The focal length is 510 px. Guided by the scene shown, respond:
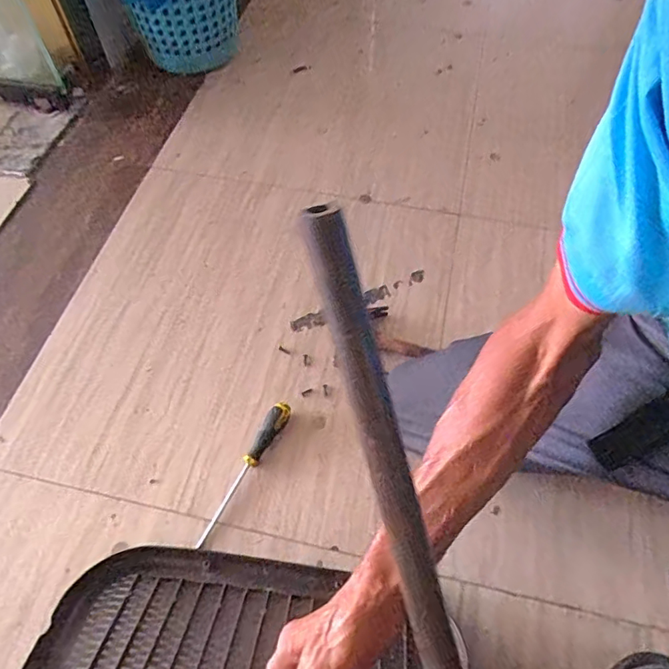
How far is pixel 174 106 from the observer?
40.12 inches

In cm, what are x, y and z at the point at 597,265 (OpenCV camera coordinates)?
(15.4, -4.0, 30.0)

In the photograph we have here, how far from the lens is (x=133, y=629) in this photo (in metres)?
0.539

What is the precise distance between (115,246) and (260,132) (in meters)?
0.363

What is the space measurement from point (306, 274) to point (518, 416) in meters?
0.511

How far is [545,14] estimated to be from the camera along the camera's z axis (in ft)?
4.192

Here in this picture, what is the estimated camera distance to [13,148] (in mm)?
977

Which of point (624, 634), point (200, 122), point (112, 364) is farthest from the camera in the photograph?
point (200, 122)

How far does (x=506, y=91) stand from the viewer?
1.061 m

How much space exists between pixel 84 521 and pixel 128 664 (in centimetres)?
19.2

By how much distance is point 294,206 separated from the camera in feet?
3.021

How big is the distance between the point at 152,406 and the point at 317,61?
908 mm

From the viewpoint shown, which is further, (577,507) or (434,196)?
(434,196)

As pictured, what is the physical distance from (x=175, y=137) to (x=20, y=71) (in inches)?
13.52

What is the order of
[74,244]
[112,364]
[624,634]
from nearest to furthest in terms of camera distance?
[624,634] → [112,364] → [74,244]

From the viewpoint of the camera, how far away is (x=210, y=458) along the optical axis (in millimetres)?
675

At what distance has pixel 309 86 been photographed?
1168 millimetres

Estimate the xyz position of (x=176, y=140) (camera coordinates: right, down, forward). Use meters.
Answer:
(-0.304, -0.372, 0.984)

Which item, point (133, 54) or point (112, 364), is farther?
point (133, 54)

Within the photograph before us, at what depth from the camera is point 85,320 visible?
0.783 meters

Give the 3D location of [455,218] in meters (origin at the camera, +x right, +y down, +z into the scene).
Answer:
(0.211, -0.202, 0.895)

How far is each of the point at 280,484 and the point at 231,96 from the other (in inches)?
32.51

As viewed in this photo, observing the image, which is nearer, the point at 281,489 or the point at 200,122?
the point at 281,489
